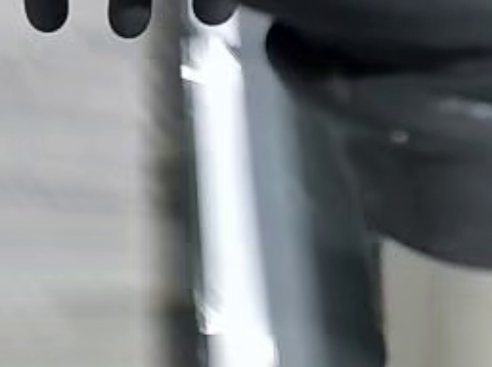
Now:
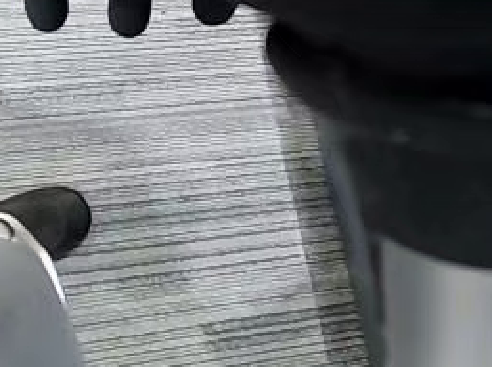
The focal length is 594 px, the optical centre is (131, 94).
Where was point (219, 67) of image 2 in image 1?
[98, 84]
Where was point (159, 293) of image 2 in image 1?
[27, 251]
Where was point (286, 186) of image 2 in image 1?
[135, 182]
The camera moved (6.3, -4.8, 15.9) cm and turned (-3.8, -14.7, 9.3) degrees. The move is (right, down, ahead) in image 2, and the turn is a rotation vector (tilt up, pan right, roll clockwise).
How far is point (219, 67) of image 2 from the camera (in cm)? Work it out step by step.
Match in image 1: (98, 84)
Lens distortion: small
Without the rotation = (98, 84) rotated by (3.8, 14.7, -9.3) degrees = (247, 37)
Shift in y = 37 − 67 = -30 px
Pixels from centre = 37 − 94 = -57 px
Depth = (focal length × move down − pixels from centre × move ahead) ÷ shift = (594 × (-4.8) − (-57) × 15.9) ÷ (-30) = (-2851.2 − (-906.3)) ÷ (-30) = -1944.9 ÷ (-30) = 64.8 cm
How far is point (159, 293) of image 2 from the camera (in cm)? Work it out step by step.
Match in image 1: (27, 251)
Lens distortion: small
Without the rotation = (27, 251) rotated by (3.8, 14.7, -9.3) degrees = (203, 211)
Shift in y = 211 − 293 = -82 px
Pixels from centre = 211 − 94 = 117 px
Depth = (focal length × move down − pixels from centre × move ahead) ÷ shift = (594 × (-4.8) − 117 × 15.9) ÷ (-82) = (-2851.2 − 1860.3) ÷ (-82) = -4711.5 ÷ (-82) = 57.5 cm
